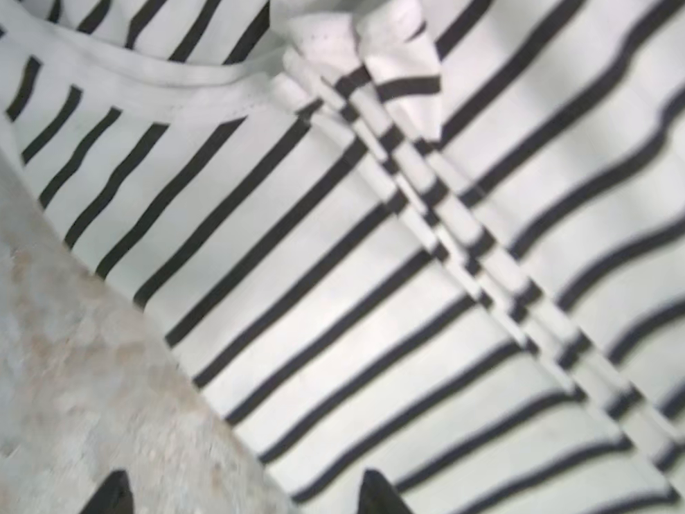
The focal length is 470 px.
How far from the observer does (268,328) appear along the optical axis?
0.576ft

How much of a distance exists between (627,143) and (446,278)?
0.192ft

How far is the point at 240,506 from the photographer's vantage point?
199 millimetres

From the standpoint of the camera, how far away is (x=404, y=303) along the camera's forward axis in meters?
0.165

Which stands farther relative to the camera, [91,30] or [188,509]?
[188,509]

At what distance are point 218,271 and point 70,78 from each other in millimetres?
92

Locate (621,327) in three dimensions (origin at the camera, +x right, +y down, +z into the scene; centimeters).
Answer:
(7.8, 1.8, 15.7)

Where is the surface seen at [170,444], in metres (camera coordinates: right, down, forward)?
(-0.076, 0.077, 0.198)

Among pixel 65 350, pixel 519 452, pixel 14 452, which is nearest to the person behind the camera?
pixel 519 452

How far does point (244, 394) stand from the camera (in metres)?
0.185

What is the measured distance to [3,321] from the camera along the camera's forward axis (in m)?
0.198

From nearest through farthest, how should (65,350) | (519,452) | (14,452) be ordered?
(519,452) → (65,350) → (14,452)

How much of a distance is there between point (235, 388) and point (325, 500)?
0.053 metres

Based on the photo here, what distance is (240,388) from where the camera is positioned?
184 millimetres

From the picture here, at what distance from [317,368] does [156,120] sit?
0.105m

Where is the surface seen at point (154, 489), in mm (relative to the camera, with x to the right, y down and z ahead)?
(-87, 99, 206)

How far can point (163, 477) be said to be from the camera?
8.02 inches

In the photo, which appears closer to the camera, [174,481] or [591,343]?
[591,343]

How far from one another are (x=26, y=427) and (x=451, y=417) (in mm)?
199

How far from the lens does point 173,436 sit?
19.7 cm

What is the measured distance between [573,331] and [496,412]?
0.112ft

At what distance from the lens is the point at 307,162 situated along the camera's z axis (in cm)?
15.7
